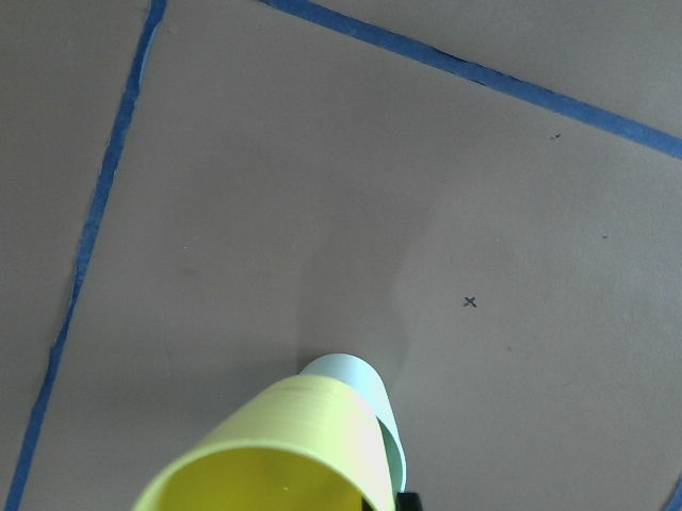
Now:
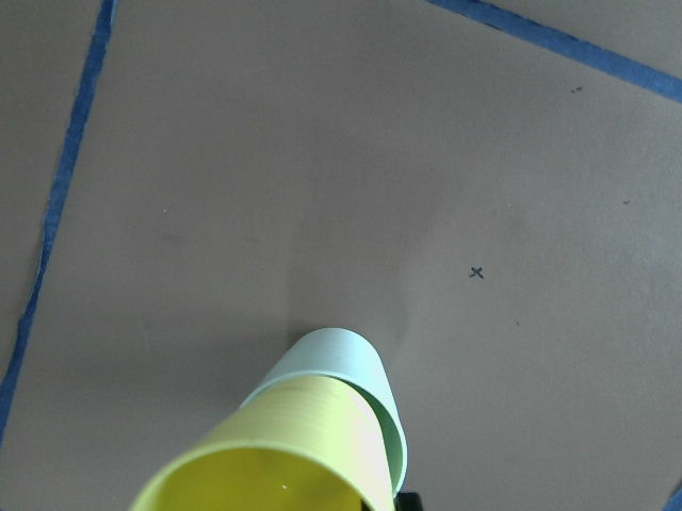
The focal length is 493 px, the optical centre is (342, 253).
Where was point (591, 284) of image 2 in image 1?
[576, 312]
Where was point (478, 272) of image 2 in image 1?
[472, 301]
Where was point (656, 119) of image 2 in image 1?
[629, 162]
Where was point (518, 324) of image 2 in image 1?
[509, 349]
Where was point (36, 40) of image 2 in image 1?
[73, 98]
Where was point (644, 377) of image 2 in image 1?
[628, 398]
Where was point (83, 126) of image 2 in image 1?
[113, 172]
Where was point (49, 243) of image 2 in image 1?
[80, 277]
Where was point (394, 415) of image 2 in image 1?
[394, 433]
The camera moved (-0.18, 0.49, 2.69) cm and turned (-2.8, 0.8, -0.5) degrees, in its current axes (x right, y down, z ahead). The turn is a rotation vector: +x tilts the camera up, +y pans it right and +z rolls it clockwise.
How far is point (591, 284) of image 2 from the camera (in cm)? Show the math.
Same point in image 1: (576, 312)
Lens distortion: small
With the camera's turn undone = (576, 312) rotated by (2.8, -0.8, 0.5) degrees = (566, 289)
Disparity in x = 566 − 591 = -25 px
Pixels from centre = 566 − 342 = 224 px
Depth = (focal length × move right − pixels from centre × move ahead) ÷ disparity = (493 × (-0.18) − 224 × 2.69) ÷ (-25) = (-88.74 − 602.56) ÷ (-25) = -691.3 ÷ (-25) = 27.7 cm
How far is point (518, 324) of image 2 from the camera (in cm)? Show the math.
Same point in image 1: (509, 349)
Lens distortion: small
With the camera's turn undone = (509, 349) rotated by (2.8, -0.8, 0.5) degrees = (499, 325)
Disparity in x = 499 − 518 = -19 px
Pixels from centre = 499 − 342 = 157 px
Depth = (focal length × move right − pixels from centre × move ahead) ÷ disparity = (493 × (-0.18) − 157 × 2.69) ÷ (-19) = (-88.74 − 422.33) ÷ (-19) = -511.07 ÷ (-19) = 26.9 cm
